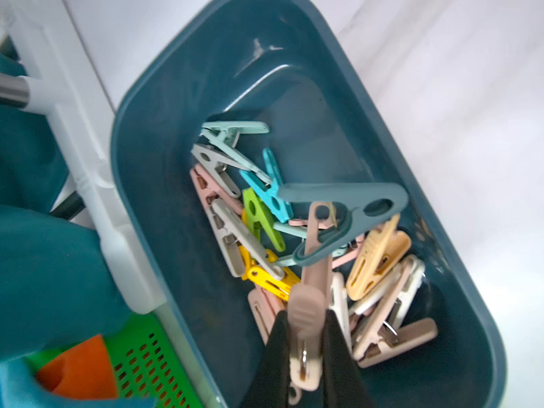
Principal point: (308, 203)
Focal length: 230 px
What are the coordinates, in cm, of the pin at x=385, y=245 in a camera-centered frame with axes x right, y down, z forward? (5.1, 2.9, 14.2)
